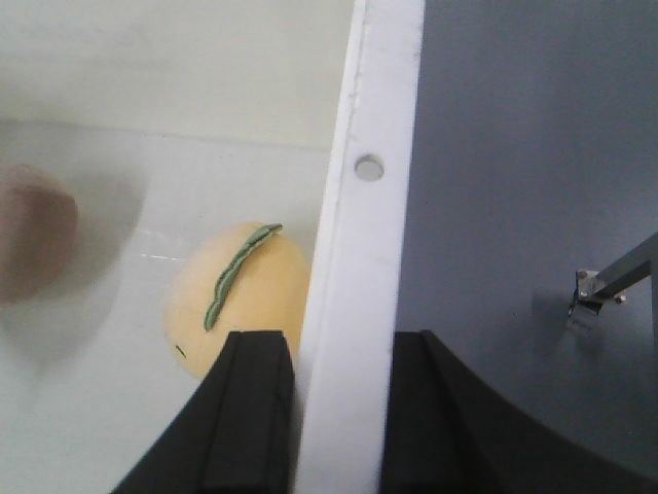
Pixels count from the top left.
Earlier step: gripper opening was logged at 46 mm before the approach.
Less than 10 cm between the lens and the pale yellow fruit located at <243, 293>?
no

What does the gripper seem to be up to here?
It seems to be gripping or lining up on the white rim, maybe to move whatever the rim belongs to.

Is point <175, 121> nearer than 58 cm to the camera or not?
yes

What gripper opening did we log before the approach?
The gripper opening was logged at 46 mm.

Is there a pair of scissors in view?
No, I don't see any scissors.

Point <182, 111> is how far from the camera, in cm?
I'd say 36.8 cm.

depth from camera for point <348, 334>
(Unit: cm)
Maybe 9.2 cm.

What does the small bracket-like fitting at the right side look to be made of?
Shiny metal, by the look of it.

